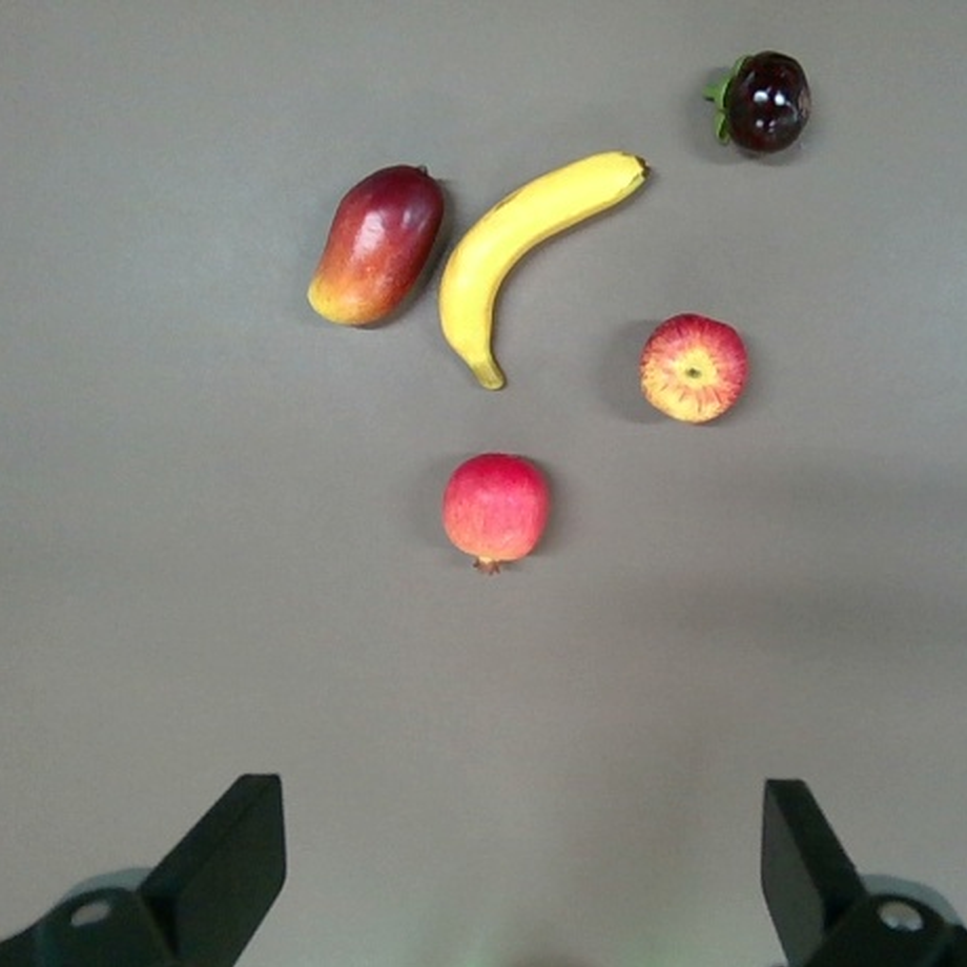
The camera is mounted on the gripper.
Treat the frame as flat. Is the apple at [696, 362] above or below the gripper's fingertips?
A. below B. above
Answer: B.
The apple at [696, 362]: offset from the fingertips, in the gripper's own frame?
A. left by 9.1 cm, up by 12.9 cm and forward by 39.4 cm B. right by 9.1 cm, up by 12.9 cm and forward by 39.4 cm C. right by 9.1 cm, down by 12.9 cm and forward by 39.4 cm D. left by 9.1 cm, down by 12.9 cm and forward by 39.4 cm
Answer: B.
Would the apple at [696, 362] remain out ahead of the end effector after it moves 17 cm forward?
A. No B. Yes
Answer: B.
